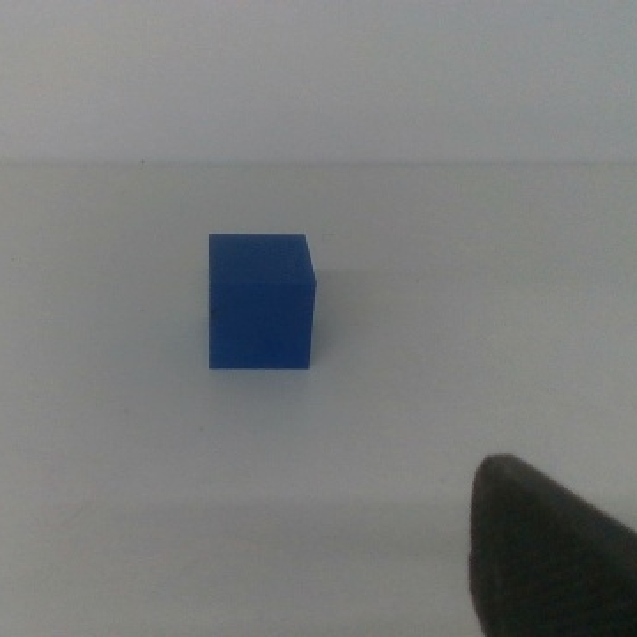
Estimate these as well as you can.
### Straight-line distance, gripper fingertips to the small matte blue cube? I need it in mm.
255

